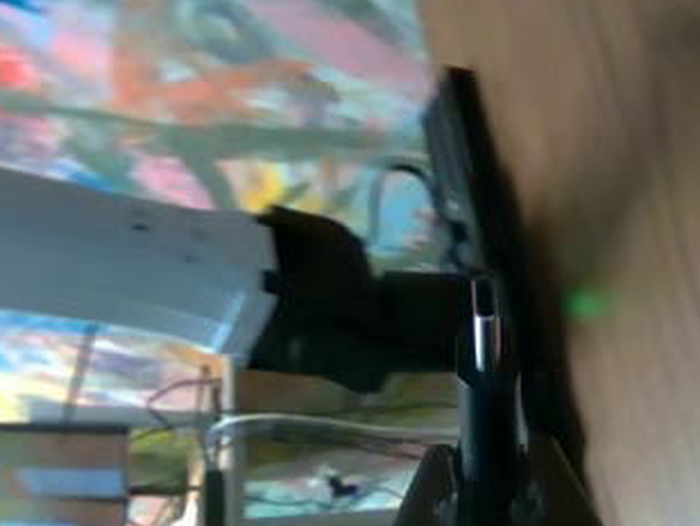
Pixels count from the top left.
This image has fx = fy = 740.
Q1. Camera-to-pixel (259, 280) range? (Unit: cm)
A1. 37.7

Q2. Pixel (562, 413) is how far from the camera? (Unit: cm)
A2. 40.4

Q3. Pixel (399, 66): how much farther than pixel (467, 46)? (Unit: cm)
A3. 48.8

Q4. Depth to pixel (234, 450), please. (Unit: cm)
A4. 146.2

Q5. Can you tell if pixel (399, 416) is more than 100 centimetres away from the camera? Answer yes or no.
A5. no

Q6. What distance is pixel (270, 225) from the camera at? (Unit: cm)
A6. 39.5

